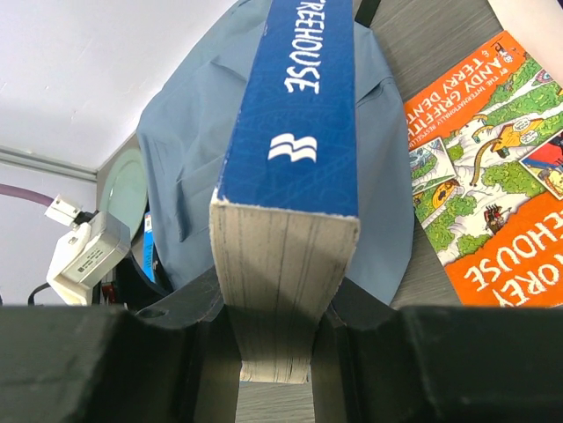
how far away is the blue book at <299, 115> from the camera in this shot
7.2 cm.
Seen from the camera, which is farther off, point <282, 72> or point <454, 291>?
Point <454, 291>.
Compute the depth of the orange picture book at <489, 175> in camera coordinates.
25.5 cm.
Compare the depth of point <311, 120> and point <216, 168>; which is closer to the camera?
Point <311, 120>.
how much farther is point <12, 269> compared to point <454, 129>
43.0 cm.
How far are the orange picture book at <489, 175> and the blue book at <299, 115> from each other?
23.7 cm.
